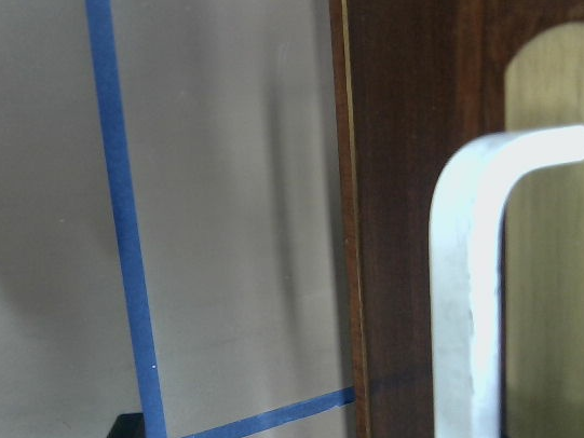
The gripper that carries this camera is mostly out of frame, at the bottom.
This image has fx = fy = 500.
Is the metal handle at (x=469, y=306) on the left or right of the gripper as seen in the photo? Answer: Right.
